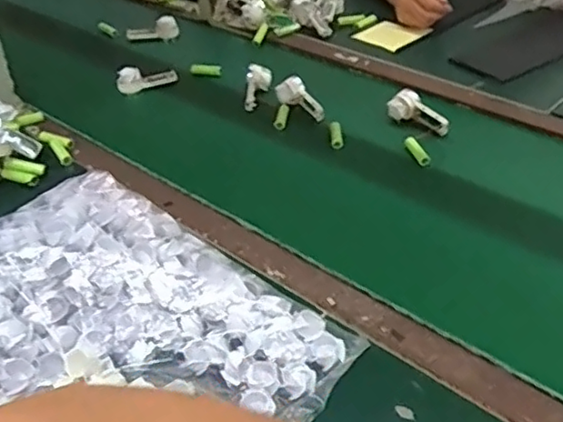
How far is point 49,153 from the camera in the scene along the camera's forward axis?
880 millimetres

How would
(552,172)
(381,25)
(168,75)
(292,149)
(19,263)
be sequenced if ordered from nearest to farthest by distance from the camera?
(19,263) → (552,172) → (292,149) → (168,75) → (381,25)

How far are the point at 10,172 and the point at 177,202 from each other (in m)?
0.220

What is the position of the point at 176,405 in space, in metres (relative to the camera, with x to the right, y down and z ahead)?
(-0.055, 0.103, 0.346)

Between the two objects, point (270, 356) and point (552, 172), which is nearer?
point (270, 356)

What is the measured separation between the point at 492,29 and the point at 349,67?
0.936ft

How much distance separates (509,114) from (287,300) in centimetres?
51.4

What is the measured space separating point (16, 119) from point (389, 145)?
0.519m

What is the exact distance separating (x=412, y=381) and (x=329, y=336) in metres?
0.082

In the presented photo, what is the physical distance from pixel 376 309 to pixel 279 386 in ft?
0.446

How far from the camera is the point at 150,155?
3.620ft

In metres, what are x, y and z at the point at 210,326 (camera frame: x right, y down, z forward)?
(-0.065, 0.106, 0.596)

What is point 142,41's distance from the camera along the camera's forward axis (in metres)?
1.243

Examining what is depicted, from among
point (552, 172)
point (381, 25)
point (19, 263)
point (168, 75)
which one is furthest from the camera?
point (381, 25)

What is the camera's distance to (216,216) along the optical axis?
2.546ft

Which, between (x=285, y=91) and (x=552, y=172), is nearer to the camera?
(x=552, y=172)

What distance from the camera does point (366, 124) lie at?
923 millimetres

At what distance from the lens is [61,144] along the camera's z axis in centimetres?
90.5

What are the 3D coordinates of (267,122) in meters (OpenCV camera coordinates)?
(-0.021, -0.136, 1.002)

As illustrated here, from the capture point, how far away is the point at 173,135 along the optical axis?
1098 millimetres

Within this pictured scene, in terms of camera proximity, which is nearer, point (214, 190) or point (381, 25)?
point (214, 190)

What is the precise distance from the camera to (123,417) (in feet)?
1.115

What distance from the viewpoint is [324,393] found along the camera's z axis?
0.557 m
